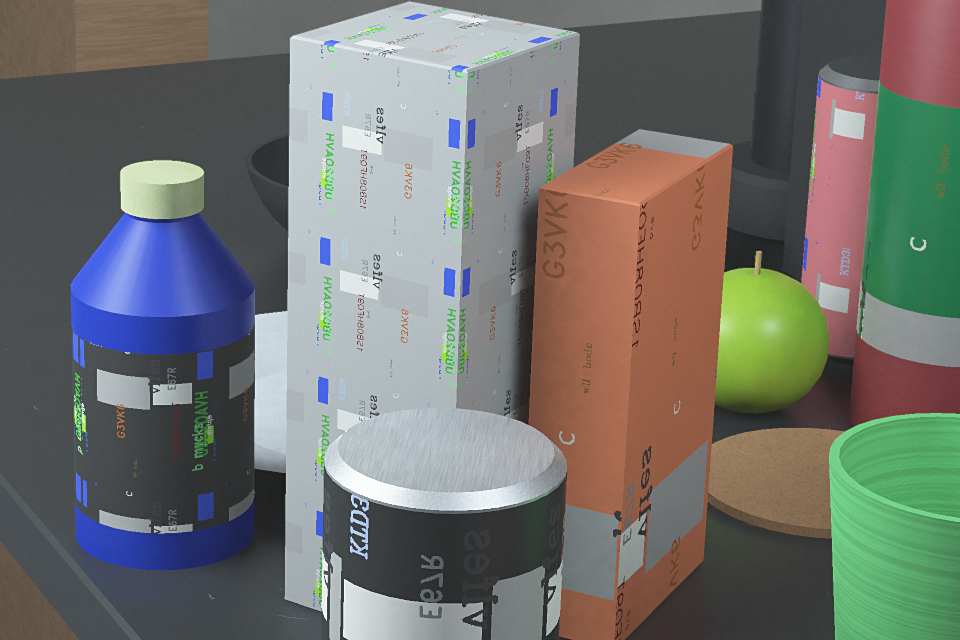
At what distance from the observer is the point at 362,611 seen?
76.1 cm

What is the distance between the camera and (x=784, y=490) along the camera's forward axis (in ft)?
3.340

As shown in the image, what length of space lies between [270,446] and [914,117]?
0.294m

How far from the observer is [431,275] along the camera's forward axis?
2.761 feet

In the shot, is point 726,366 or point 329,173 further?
point 726,366

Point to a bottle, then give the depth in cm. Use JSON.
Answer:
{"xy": [163, 382], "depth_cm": 91.3}

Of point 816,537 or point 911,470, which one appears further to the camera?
point 816,537

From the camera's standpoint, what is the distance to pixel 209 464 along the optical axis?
3.054 feet

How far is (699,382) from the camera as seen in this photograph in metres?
0.920

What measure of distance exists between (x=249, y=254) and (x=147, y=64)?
3.425ft

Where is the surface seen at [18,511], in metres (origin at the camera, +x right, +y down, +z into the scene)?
(-0.180, 0.075, 0.994)

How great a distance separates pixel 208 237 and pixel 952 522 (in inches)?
12.49

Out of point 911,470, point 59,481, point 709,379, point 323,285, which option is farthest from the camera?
point 59,481

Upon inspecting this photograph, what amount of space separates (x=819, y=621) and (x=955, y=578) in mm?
186

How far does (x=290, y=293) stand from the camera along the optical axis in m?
0.877

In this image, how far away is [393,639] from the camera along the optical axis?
29.83 inches

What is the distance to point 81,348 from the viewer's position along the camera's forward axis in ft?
3.031

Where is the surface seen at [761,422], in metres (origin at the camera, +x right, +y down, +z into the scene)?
(0.121, 0.044, 1.096)
